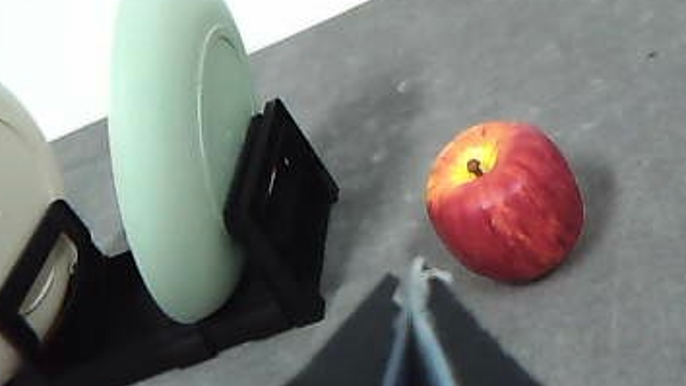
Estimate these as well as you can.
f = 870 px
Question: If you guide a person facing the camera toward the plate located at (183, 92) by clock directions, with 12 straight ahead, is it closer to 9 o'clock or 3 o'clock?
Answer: 3 o'clock.

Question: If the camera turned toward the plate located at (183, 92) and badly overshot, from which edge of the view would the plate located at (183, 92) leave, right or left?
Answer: Right.

